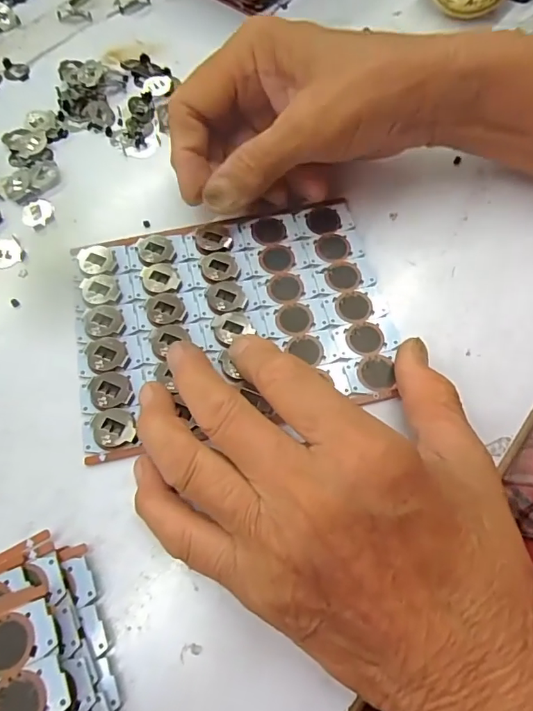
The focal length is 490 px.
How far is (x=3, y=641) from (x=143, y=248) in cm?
17.6

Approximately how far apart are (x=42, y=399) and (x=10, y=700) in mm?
114

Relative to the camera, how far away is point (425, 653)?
0.488 feet

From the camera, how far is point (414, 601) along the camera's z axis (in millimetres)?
149

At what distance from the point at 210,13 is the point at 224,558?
36.8cm

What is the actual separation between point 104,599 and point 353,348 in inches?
5.87

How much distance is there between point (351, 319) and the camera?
0.240 meters

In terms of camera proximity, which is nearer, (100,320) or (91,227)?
(100,320)

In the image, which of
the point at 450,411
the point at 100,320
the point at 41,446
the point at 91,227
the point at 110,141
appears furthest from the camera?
the point at 110,141

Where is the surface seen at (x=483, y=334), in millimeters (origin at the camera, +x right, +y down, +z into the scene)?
(106, -10, 238)

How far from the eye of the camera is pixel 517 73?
0.218 m

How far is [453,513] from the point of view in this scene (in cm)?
15.7

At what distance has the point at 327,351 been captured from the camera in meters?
0.232

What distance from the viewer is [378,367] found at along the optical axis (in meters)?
0.229

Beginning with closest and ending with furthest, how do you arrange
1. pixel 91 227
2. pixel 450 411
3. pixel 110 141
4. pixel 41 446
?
1. pixel 450 411
2. pixel 41 446
3. pixel 91 227
4. pixel 110 141

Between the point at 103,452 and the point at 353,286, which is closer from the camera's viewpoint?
the point at 103,452

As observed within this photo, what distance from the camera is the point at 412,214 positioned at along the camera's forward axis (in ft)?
0.888

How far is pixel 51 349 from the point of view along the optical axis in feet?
0.765

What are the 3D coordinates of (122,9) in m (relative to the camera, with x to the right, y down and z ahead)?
(-0.103, -0.247, 0.350)

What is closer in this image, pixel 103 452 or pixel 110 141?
pixel 103 452

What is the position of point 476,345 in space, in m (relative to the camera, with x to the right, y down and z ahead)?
(0.101, -0.005, 0.235)

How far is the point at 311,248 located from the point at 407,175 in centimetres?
8.0

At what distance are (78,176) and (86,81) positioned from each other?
73 millimetres
